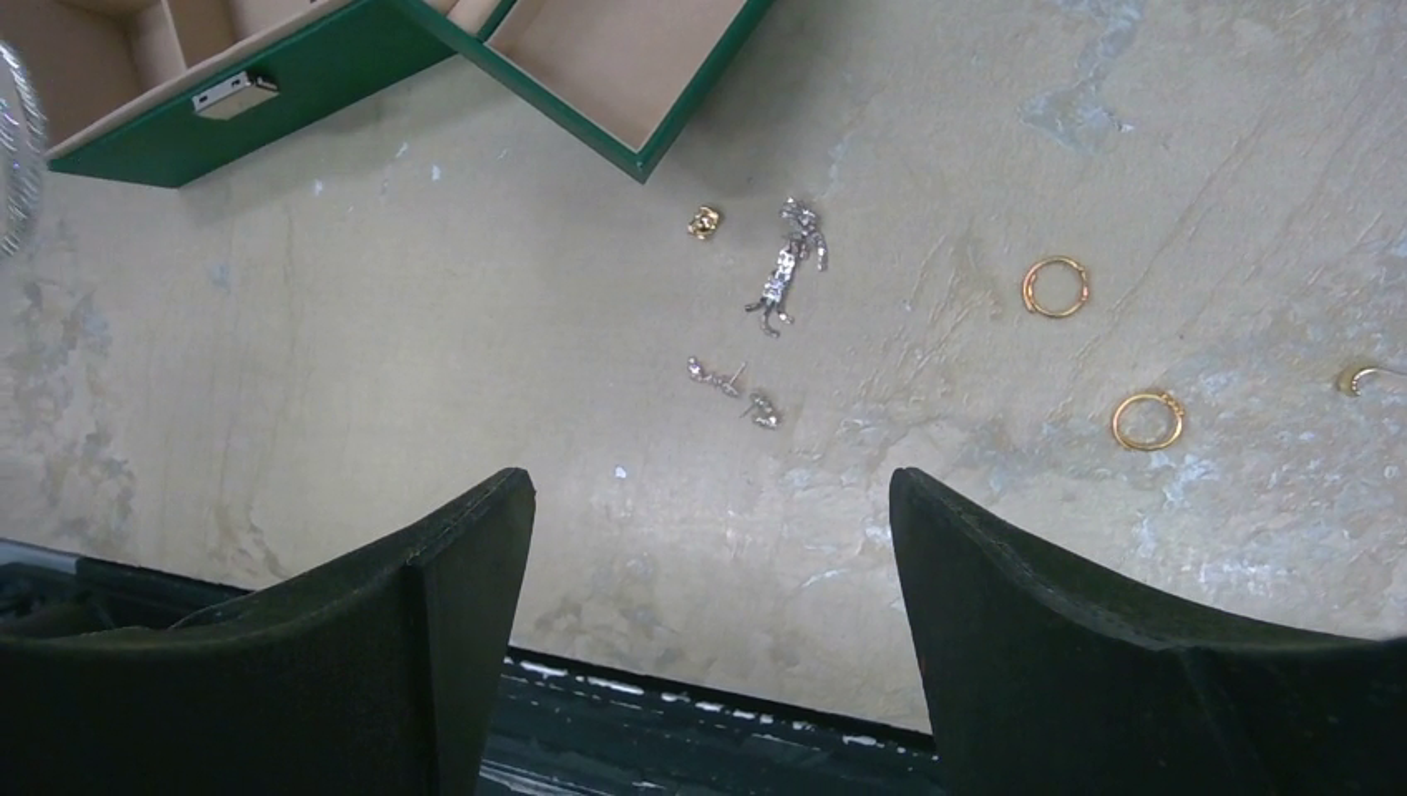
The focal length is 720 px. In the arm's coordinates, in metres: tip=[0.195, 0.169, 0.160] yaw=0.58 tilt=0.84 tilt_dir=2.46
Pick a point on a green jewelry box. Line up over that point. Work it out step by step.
Green jewelry box: pixel (178, 82)
Spot straight below the gripper: (834, 410)
Error right in the picture ≈ -0.260 m
Error up in the picture ≈ 0.136 m
Picture right, in the arm's axes = (cos(yaw), sin(yaw)) = (cos(0.58), sin(0.58)) = (0.836, 0.548)
Picture up, in the arm's axes = (-sin(yaw), cos(yaw)) = (-0.548, 0.836)
Move = error right × picture right + error up × picture up = -0.260 × (0.836, 0.548) + 0.136 × (-0.548, 0.836) = (-0.292, -0.029) m
New position = tip + move = (0.195, 0.169) + (-0.292, -0.029) = (-0.097, 0.140) m
Length of the move = √((-0.292)² + (-0.029)²) = 0.293 m
Lined up to begin with (within 0.02 m)? 0.293 ≥ 0.02, so no
